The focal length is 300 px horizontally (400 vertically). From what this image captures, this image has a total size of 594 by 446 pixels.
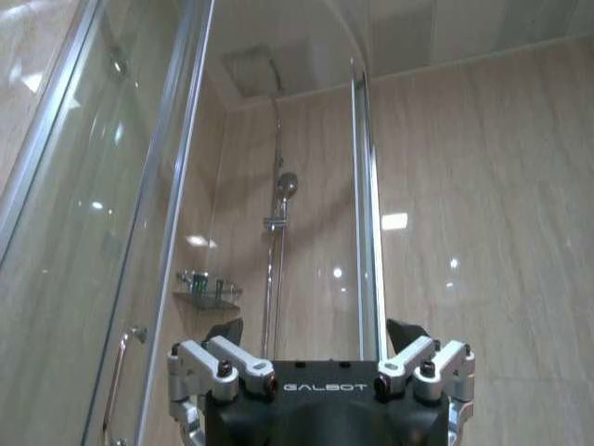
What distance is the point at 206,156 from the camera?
5.098 ft

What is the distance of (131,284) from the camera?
557 mm

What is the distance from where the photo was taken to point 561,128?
128.0 centimetres

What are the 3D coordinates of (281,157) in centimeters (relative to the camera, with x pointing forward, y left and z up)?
(157.5, 9.0, 25.2)

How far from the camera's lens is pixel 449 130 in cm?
140.4

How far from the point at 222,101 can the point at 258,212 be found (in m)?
0.551

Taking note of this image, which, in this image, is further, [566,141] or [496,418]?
[566,141]

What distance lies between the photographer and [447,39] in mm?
1408

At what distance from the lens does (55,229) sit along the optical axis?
78.9 centimetres

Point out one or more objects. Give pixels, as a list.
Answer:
- small glass shelf (206,291)

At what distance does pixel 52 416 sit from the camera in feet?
2.551

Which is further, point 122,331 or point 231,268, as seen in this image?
point 231,268

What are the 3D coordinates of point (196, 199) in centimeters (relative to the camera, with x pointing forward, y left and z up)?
(145.8, 49.5, 8.2)

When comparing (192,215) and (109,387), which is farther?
(192,215)

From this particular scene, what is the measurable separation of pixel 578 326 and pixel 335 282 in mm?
874

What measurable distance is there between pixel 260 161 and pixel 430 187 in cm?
84.1

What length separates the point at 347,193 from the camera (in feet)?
4.701

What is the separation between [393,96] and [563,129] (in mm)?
716
